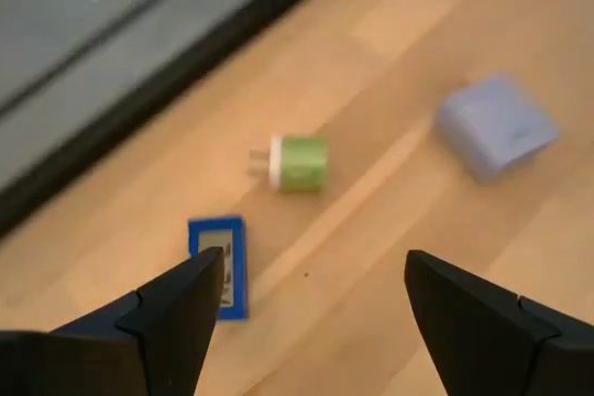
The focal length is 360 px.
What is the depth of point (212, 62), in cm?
28.2
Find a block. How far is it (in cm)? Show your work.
Position in the image: (495, 128)
Opposite edges: (467, 87), (521, 162)
Size in the image = sqrt((521 - 467)^2 + (162 - 87)^2) = 92 px
Actual size ≈ 5.7 cm
Distance from the camera = focal length * actual size / size in the image = 360 * 5.7 / 92 = 22.3 cm
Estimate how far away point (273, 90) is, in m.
0.273
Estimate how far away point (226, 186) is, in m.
0.246
